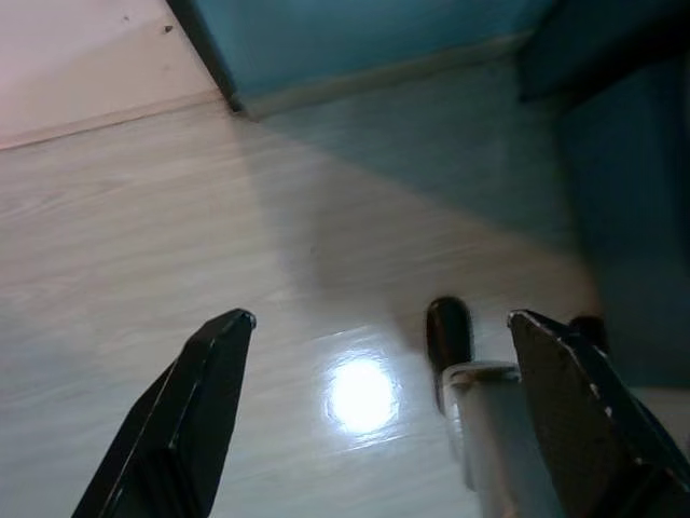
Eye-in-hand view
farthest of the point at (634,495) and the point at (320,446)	the point at (320,446)
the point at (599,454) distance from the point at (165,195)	66.8 centimeters
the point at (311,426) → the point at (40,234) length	48.7 centimeters
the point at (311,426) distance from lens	64.4 centimeters
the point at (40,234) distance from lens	64.2 centimeters
